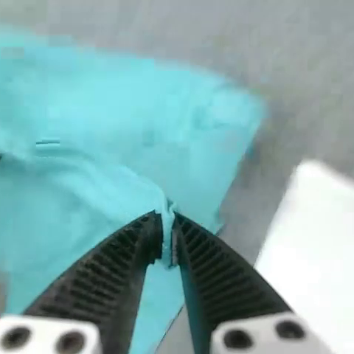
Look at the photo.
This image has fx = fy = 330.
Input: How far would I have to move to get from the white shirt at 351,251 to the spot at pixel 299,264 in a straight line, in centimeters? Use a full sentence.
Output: The spot at pixel 299,264 lies at a distance from the white shirt at 351,251 of about 4.4 centimeters.
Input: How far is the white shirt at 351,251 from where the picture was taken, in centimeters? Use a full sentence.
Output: The white shirt at 351,251 is at a depth of 26.1 centimeters.
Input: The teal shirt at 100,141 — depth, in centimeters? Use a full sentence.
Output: The teal shirt at 100,141 is at a depth of 24.5 centimeters.
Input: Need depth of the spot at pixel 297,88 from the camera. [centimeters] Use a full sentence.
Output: The spot at pixel 297,88 sits 26.9 centimeters from the camera.
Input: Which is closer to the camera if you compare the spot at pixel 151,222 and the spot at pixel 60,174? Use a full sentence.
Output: Of the spot at pixel 151,222 and the spot at pixel 60,174, the camera is closer to the spot at pixel 151,222.
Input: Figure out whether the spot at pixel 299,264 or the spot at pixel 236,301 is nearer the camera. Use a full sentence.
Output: Weighing the spot at pixel 236,301 against the spot at pixel 299,264 for camera distance, the nearer is the spot at pixel 236,301.
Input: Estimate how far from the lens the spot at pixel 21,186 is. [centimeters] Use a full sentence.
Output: The range from the camera to the spot at pixel 21,186 is 25.0 centimeters.
